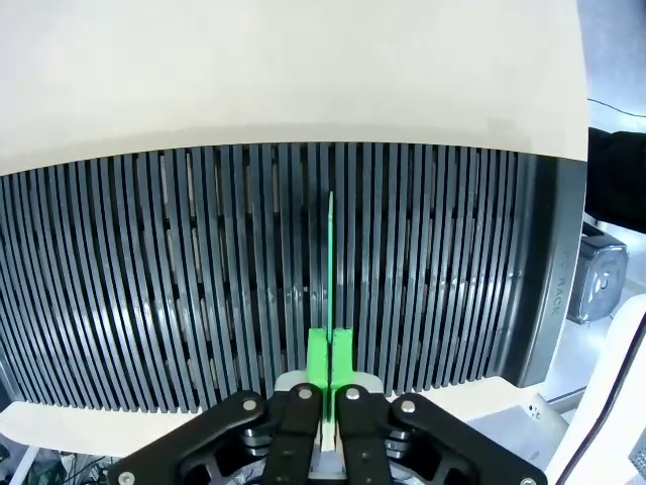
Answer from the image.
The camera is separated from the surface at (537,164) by 21.6 centimetres.
